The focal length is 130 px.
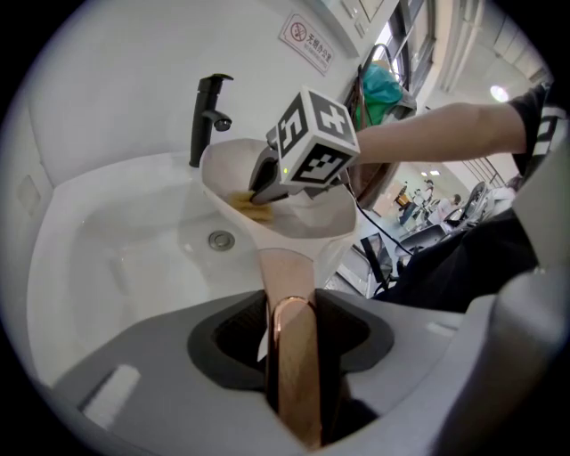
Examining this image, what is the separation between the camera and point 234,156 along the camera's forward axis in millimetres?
270

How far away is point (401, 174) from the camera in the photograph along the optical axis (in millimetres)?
2499

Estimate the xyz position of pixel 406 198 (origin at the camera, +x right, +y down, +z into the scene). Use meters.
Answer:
(3.004, -0.708, 2.650)

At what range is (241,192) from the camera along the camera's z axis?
23.1cm

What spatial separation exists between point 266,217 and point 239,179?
0.117m

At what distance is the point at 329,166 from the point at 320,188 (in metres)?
0.053

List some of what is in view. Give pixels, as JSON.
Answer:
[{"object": "sink", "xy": [107, 257]}, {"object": "pan", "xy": [313, 227]}]

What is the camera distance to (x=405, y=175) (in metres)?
2.462

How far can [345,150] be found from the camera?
111mm

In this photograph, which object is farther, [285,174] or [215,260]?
[215,260]

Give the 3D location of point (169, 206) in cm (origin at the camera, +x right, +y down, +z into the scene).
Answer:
(-23.9, -4.2, 22.4)

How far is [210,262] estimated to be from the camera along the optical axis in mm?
253

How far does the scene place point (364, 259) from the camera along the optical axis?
3.668ft

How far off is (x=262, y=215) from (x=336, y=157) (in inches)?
6.89

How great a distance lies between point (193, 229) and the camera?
10.91 inches

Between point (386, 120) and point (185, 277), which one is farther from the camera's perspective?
point (386, 120)

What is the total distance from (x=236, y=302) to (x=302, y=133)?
0.135 m

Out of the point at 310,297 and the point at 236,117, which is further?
the point at 236,117
